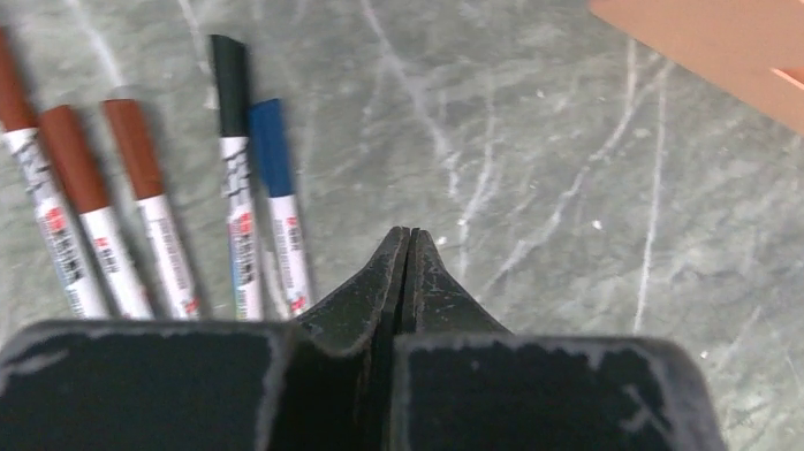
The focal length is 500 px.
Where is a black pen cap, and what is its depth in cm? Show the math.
Pixel: (228, 51)
Endpoints: (228, 37), (238, 136)
Size in the image = √((238 − 228)² + (136 − 37)²) = 100 px
True size ≈ 4.0 cm
Distance from the camera = focal length × true size ÷ size in the image = 500 × 4.0 ÷ 100 = 20.0 cm
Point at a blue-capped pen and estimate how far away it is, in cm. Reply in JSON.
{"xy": [270, 140], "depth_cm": 20.8}
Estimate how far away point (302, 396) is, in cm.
3.9
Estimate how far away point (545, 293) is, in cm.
25.7
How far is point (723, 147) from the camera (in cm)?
27.5
